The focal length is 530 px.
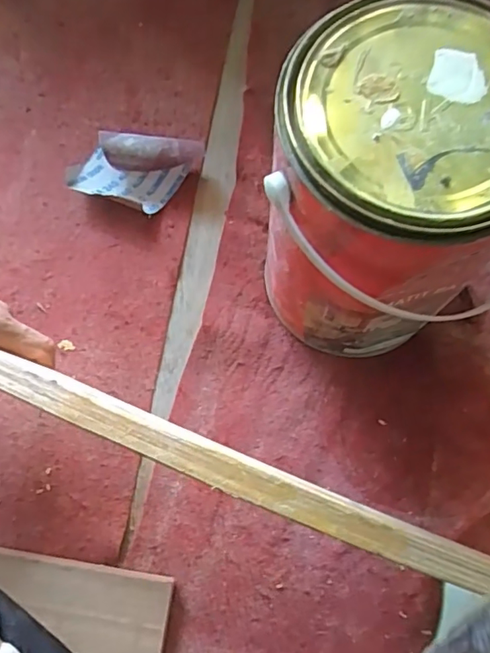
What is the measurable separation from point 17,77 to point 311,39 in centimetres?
43.1

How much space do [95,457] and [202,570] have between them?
143 mm

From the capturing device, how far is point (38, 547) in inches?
18.40

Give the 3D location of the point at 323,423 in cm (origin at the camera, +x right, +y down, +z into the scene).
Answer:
(7.6, 9.4, 50.4)

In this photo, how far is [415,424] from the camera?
503 millimetres

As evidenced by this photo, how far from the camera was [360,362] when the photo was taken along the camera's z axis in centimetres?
52.7

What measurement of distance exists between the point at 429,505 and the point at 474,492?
4.5 cm

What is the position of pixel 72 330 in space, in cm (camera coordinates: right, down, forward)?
(-17.1, 0.5, 53.0)

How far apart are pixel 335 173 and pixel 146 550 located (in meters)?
0.358

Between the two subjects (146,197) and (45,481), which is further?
(146,197)

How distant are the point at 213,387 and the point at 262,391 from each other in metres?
0.049

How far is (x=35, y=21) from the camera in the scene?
2.124ft

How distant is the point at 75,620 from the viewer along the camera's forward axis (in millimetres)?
430

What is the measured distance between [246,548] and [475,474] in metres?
0.225

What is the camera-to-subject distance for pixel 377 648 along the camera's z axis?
439 millimetres

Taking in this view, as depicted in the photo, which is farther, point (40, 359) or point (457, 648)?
point (40, 359)

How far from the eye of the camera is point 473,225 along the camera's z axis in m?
0.296

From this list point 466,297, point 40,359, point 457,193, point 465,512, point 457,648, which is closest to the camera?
point 457,193

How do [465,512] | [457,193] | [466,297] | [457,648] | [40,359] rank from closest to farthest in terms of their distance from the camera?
1. [457,193]
2. [457,648]
3. [40,359]
4. [465,512]
5. [466,297]

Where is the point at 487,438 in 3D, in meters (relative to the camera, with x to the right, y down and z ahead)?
(0.235, 0.109, 0.499)

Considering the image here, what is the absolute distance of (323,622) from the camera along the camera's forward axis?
0.447 metres

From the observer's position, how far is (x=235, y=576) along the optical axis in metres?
0.459
